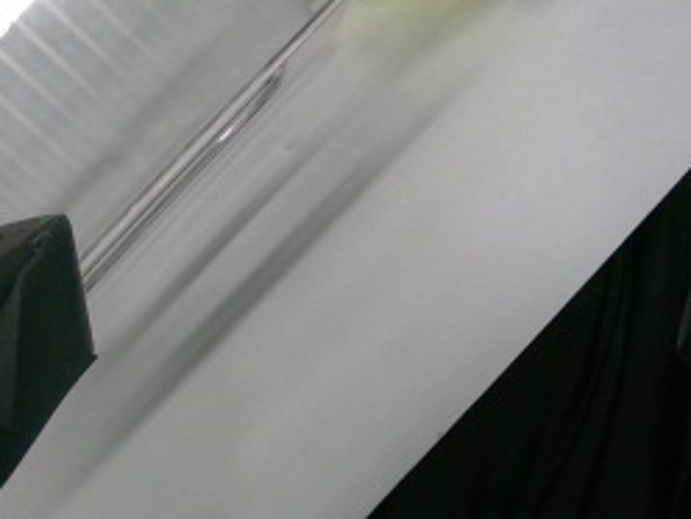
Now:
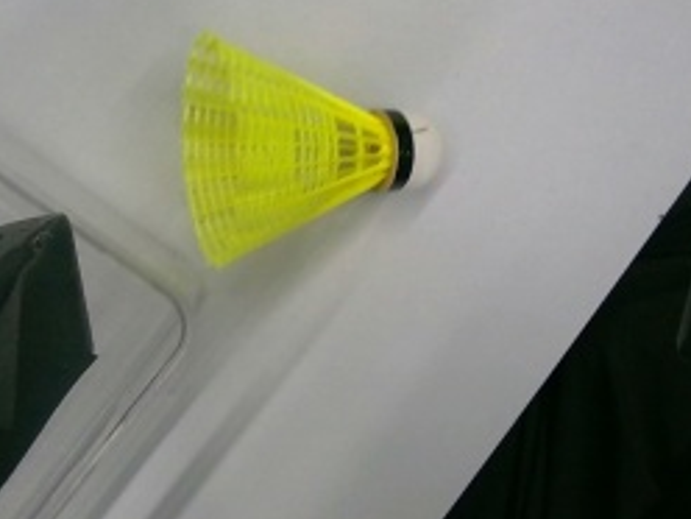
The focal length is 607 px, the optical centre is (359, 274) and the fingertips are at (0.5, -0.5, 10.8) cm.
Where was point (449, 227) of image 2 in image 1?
[586, 18]
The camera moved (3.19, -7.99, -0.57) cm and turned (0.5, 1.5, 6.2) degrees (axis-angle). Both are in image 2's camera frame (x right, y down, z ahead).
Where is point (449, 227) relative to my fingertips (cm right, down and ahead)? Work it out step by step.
In image 1: (586, 18)
Lens distortion: small
Corrected for the turn = (586, 18) rotated by (-0.5, -1.5, -6.2) degrees = (539, 5)
Parallax in y = 5 − 227 = -222 px
Pixels from centre = 5 − 274 = -269 px
Depth = (focal length × move down − pixels from centre × move ahead) ÷ parallax = (607 × (-7.99) − (-269) × (-0.57)) ÷ (-222) = (-4849.93 − 153.33) ÷ (-222) = -5003.26 ÷ (-222) = 22.5 cm
Right of the camera = (x − centre x) × depth ÷ focal length = (449 − 359) × 22.5 ÷ 607 = 3.3 cm
Down from the camera = (y − centre y) × depth ÷ focal length = (227 − 274) × 22.5 ÷ 607 = -1.7 cm
Offset = (right, down, depth) − fingertips = (3.3, -1.7, 22.5) − (0.5, -0.5, 10.8) = (2.8, -1.2, 11.7) cm
Would closing now pinch that exact spot? no
